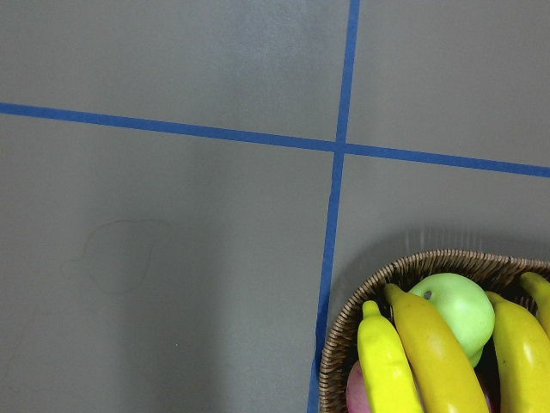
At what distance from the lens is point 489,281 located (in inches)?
12.22

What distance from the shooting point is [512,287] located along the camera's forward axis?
0.31 metres

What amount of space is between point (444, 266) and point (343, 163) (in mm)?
124

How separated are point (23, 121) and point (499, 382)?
433 millimetres

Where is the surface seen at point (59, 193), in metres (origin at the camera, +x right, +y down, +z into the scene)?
(-0.190, -0.011, 0.349)

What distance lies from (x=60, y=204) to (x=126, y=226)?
6.1cm

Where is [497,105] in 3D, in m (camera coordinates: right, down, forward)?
(0.211, -0.095, 0.376)

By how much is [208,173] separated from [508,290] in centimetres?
26.7

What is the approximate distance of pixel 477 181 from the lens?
0.37 m

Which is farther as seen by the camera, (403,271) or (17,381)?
(17,381)

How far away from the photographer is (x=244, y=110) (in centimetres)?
36.2

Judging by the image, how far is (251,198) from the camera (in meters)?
0.36

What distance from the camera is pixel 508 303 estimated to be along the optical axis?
0.931 ft

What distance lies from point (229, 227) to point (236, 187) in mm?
37

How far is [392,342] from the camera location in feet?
0.84

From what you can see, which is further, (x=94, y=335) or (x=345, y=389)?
(x=94, y=335)

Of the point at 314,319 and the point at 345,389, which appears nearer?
the point at 345,389

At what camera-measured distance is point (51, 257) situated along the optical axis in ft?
1.14

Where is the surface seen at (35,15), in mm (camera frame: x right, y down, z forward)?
(-216, -170, 355)

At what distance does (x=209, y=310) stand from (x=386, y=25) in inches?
12.20

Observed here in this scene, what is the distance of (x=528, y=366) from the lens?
9.96 inches
